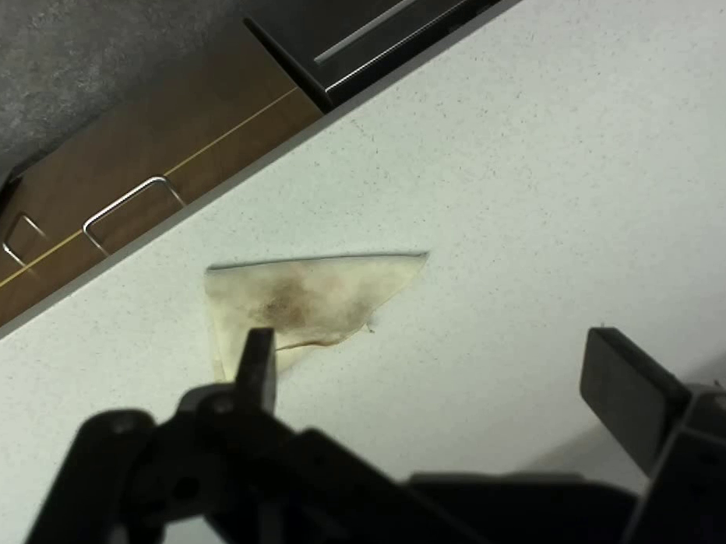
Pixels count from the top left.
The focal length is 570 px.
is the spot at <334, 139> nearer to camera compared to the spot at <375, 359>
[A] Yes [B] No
[A] Yes
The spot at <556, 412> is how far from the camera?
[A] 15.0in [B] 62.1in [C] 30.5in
[C] 30.5in
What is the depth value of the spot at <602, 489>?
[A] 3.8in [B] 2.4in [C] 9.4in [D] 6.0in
[A] 3.8in
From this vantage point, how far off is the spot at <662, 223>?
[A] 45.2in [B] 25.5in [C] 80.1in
[B] 25.5in
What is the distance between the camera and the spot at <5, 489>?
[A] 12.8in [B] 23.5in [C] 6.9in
[B] 23.5in
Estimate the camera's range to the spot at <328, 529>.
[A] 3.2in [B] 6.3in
[A] 3.2in
